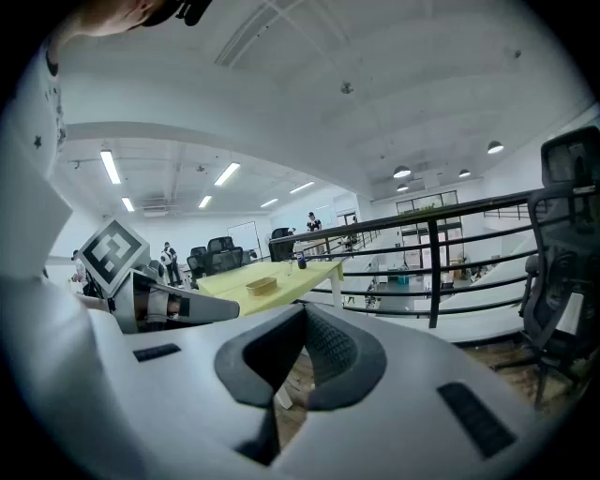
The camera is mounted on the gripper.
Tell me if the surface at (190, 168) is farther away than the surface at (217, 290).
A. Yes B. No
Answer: A
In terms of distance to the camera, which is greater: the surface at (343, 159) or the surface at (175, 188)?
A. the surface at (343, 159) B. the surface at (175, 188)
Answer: B
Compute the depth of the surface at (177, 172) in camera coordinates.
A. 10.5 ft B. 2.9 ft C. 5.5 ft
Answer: A
